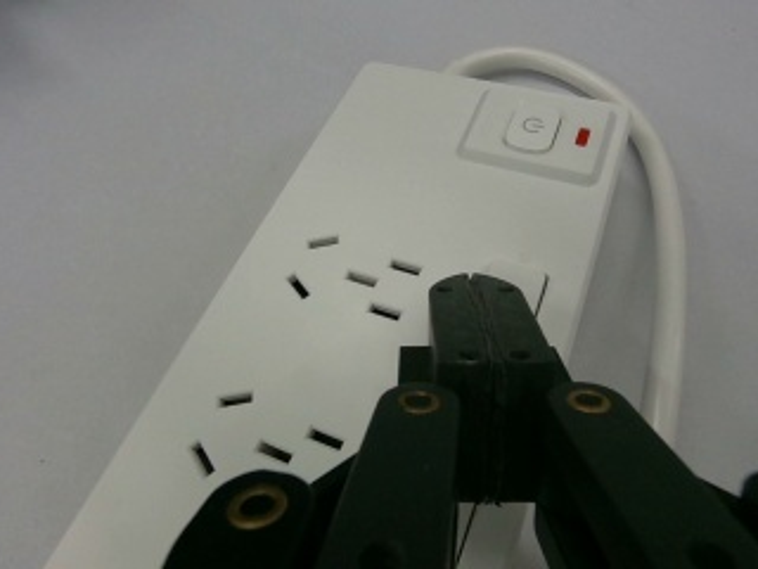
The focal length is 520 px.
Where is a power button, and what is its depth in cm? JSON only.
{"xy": [531, 126], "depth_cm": 14.2}
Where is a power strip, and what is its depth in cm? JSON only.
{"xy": [455, 176], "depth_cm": 13.9}
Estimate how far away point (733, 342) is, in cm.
13.4
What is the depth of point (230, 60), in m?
0.217
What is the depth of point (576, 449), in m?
0.060
